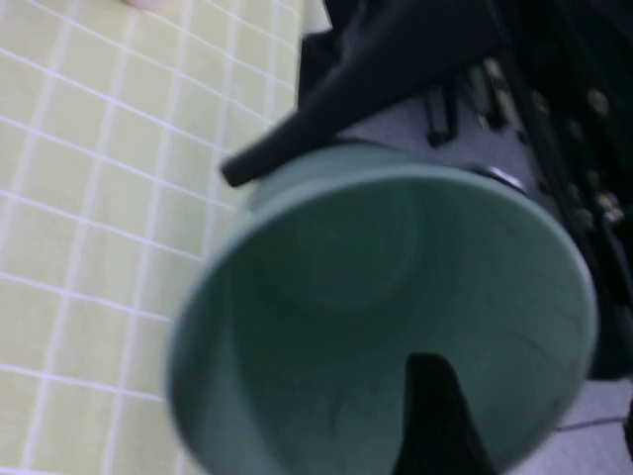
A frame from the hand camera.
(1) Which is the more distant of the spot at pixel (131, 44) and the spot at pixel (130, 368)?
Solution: spot at pixel (131, 44)
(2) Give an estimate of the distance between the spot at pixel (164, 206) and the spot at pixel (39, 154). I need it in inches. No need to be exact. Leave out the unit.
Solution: 2
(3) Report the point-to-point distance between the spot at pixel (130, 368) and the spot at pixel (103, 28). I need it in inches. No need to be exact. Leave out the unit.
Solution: 7
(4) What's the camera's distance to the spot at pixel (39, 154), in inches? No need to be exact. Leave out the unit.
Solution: 11
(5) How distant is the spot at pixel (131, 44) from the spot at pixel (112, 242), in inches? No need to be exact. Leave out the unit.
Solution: 4
